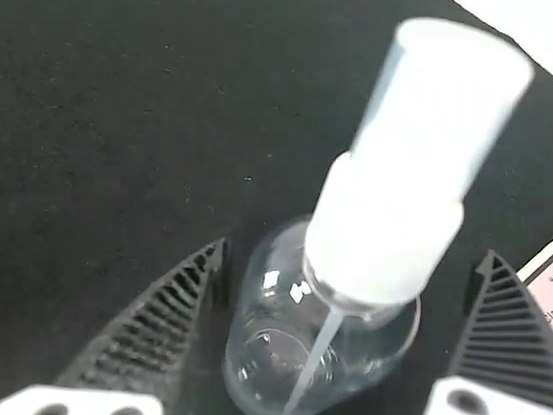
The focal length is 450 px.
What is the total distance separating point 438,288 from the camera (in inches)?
8.10

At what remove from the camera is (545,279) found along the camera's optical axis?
0.211 m

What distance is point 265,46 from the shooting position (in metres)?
0.253

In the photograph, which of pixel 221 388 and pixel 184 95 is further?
pixel 184 95

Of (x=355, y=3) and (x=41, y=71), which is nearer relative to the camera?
(x=41, y=71)

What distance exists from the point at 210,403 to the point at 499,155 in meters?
0.199

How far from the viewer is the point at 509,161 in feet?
0.826

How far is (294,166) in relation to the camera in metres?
0.211

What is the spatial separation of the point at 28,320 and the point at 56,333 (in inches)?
0.46

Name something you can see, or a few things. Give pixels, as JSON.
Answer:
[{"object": "white strip", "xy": [538, 15]}, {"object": "bottle", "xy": [269, 356]}]

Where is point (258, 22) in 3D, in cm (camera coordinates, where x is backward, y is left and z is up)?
(-26.3, 1.1, 10.9)

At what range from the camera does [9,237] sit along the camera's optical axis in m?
0.179

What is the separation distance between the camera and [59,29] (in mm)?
236

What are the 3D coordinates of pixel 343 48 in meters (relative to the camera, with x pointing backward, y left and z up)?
(-0.269, -0.040, 0.095)

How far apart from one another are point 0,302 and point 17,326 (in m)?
0.012

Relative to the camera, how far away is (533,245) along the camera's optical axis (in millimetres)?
225

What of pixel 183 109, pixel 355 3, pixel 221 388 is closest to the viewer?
pixel 221 388

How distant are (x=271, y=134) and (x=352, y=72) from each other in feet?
0.246
